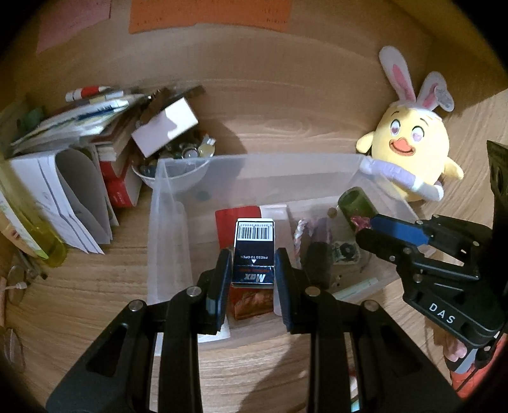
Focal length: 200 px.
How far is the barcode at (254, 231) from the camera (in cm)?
13.7
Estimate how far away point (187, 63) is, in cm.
19.0
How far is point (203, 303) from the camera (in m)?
0.07
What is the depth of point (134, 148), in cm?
19.6
